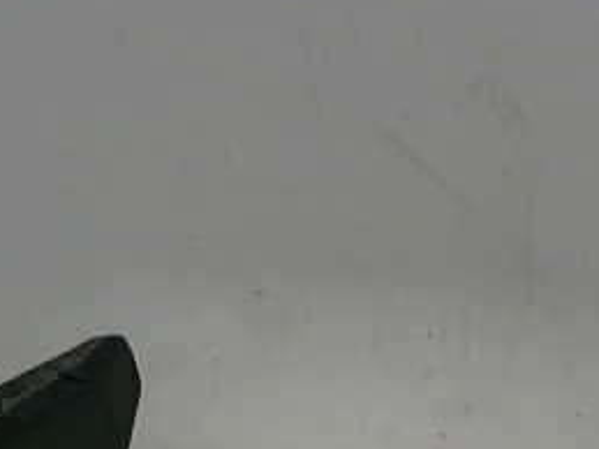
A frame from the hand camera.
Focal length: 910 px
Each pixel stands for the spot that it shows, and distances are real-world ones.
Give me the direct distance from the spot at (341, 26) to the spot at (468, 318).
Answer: 19.8cm
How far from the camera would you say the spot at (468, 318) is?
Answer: 50.0cm
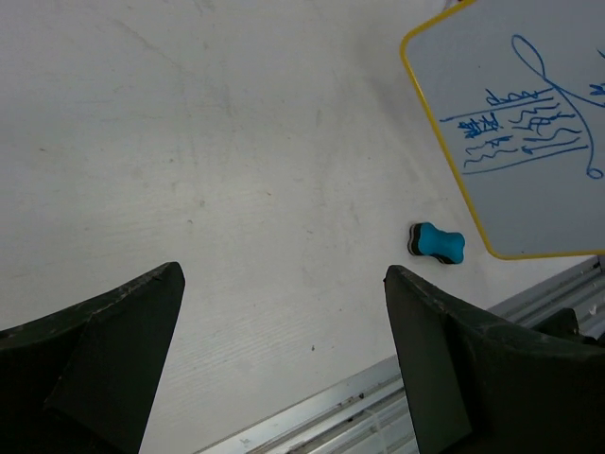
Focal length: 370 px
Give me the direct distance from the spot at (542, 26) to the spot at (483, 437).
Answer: 34.8cm
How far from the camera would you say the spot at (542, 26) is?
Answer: 30.0cm
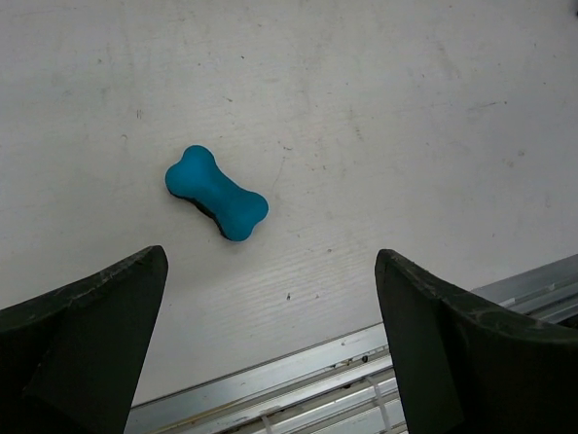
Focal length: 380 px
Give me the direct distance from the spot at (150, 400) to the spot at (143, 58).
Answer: 24.7cm
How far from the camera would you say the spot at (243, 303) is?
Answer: 28.8cm
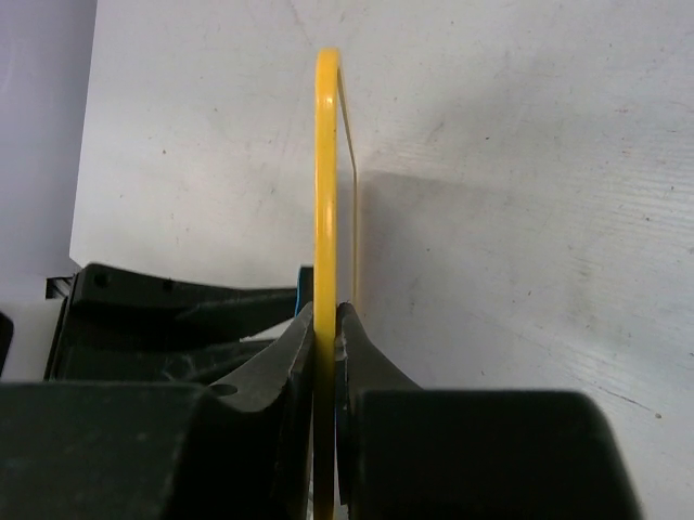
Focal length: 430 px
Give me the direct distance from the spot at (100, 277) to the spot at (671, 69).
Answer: 30.3cm
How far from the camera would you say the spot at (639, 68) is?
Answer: 21.3cm
